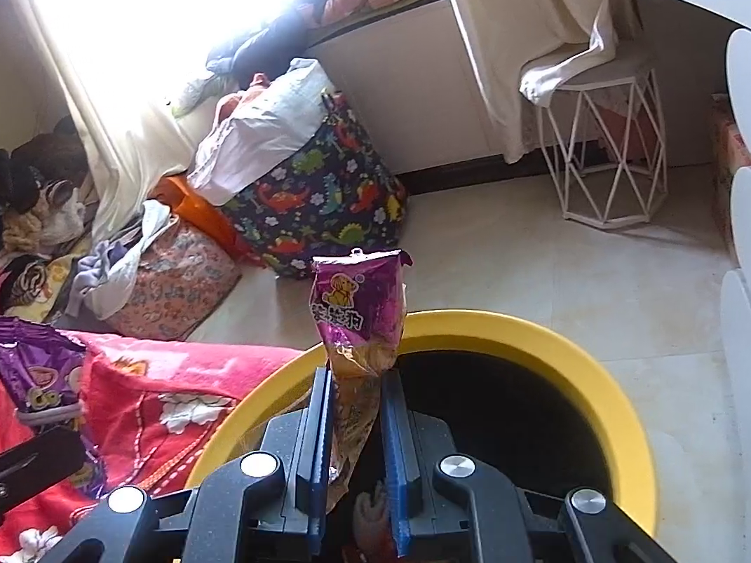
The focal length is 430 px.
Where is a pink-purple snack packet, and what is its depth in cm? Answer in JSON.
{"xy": [38, 364], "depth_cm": 13.0}
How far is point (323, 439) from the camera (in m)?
0.091
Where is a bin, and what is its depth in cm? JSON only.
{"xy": [525, 402], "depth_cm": 25.5}
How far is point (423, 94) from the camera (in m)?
1.277
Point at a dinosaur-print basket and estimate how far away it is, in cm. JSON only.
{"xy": [330, 200], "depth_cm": 118.6}
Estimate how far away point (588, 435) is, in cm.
19.9
